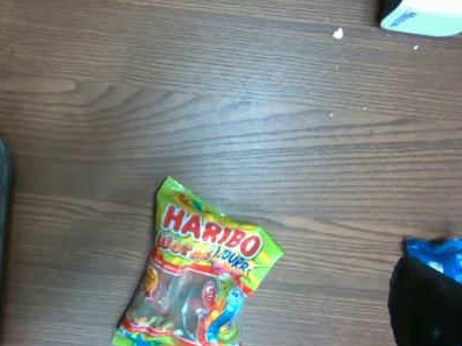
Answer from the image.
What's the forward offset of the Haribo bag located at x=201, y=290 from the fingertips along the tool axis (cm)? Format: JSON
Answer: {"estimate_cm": 20.4}
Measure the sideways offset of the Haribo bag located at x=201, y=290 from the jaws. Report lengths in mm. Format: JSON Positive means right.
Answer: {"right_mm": 15}
